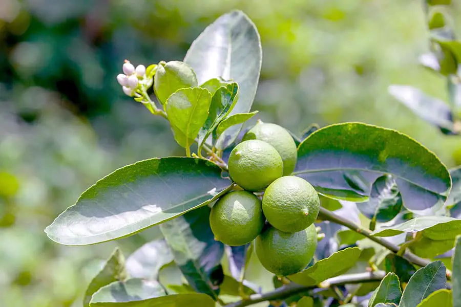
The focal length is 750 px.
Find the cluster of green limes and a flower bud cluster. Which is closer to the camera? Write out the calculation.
Cluster of green limes: pixel (275, 205), depth ≈ 48.0 cm
Flower bud cluster: pixel (130, 77), depth ≈ 53.3 cm
Depths: 48.0 < 53.3
Closer: cluster of green limes
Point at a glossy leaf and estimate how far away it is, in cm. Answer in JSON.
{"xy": [137, 200], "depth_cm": 49.8}
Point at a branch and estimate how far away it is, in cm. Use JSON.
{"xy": [374, 238], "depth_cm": 53.2}
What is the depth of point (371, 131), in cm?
51.8
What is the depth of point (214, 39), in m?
0.610
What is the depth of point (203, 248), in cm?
58.8
